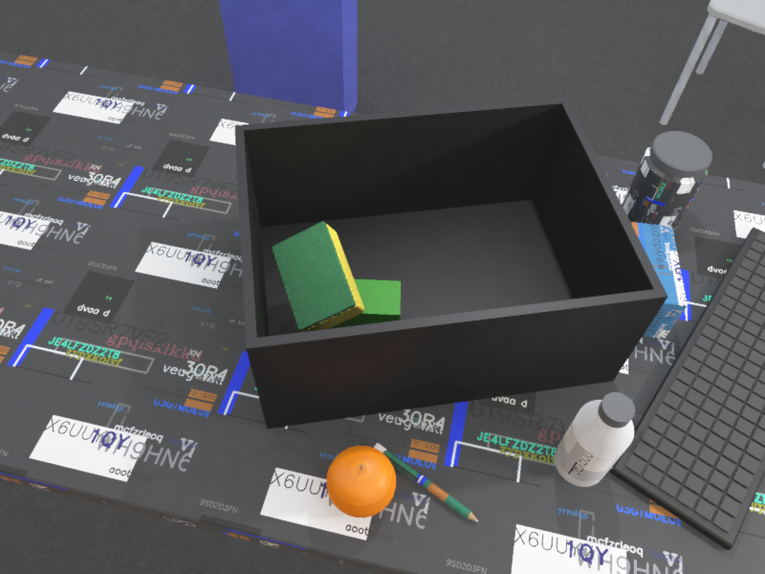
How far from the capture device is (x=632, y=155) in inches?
92.15

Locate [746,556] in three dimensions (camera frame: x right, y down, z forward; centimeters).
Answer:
(36.2, 26.8, 66.4)

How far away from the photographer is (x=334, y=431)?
72.9 cm

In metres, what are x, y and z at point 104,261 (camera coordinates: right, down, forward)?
(-0.357, -0.033, 0.857)

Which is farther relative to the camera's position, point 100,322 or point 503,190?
point 503,190

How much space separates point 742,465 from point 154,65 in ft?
8.096

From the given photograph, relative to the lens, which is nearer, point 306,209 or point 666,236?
point 666,236

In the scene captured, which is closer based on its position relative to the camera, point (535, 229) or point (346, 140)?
point (346, 140)

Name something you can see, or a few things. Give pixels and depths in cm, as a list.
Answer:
- sponge [317, 278]: 70.9 cm
- jar [667, 179]: 80.9 cm

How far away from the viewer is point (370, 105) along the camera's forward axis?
8.060 ft

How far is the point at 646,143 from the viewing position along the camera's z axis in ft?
7.803

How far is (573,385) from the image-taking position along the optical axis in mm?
767

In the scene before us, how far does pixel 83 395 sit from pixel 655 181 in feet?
2.360

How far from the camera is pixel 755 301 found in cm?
83.3

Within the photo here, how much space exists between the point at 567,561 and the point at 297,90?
1.894 meters

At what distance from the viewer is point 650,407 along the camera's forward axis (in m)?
0.743

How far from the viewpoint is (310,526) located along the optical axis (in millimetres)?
669

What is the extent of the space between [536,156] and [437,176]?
0.435ft
